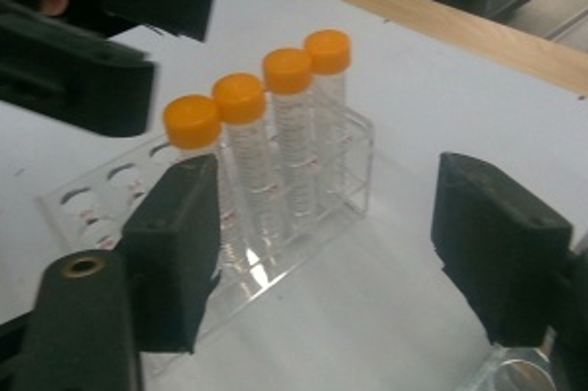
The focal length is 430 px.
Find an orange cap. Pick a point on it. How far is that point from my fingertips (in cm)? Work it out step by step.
Where the fingertips would meet: pixel (330, 215), depth: about 11.2 cm
Orange cap: pixel (327, 46), depth: about 18.5 cm
Forward = object depth - fingertip depth = 18.5 - 11.2 = 7.3 cm
Right of the fingertips: about 0.4 cm
Down from the fingertips: about -6.9 cm
Distance = sqrt(forward^2 + right^2 + down^2) = sqrt(7.3^2 + 0.4^2 + (-6.9)^2) = 10.1 cm
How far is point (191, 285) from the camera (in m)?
0.077
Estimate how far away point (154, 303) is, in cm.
7.3
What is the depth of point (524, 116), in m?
0.326
